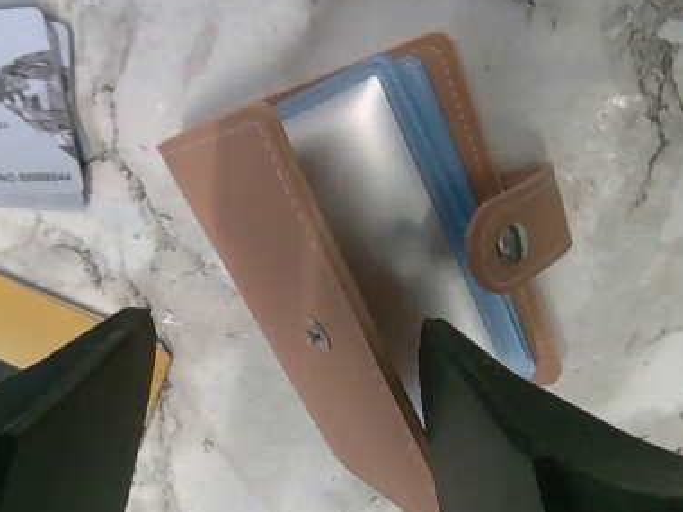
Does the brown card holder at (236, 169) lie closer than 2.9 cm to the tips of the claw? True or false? false
